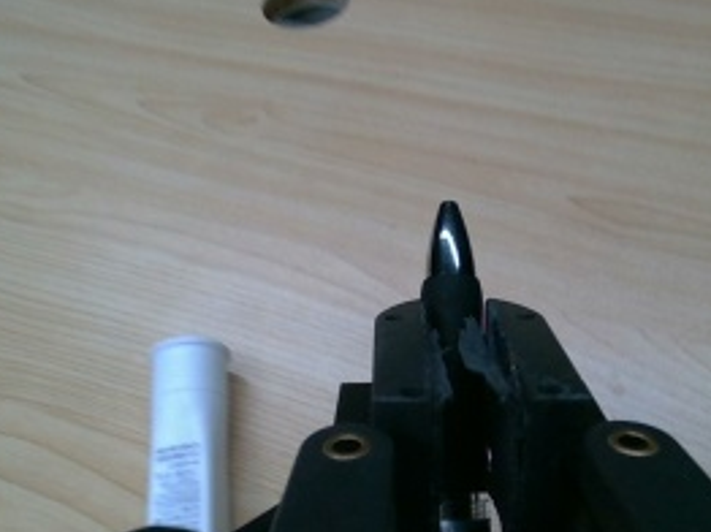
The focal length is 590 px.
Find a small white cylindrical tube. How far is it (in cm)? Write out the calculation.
Pixel: (188, 503)
Edges: (153, 439), (226, 439)
Size in the image = 226 - 153 = 73 px
Physical size ≈ 2.1 cm
Distance = focal length · physical size / size in the image = 590 · 2.1 / 73 = 17.0 cm
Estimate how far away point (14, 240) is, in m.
0.256
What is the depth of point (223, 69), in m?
0.309
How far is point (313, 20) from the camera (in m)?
0.339
